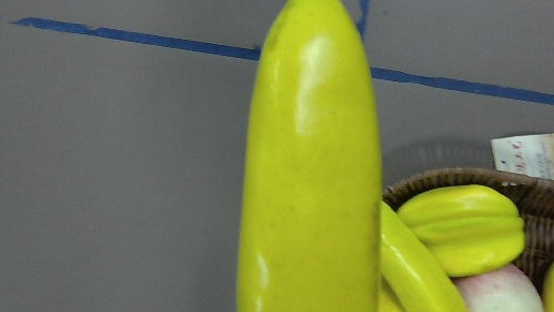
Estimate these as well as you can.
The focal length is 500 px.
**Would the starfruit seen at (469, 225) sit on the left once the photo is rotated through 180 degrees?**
yes

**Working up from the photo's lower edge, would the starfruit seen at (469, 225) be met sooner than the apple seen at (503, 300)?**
no

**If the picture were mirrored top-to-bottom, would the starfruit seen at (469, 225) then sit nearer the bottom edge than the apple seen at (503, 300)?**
yes

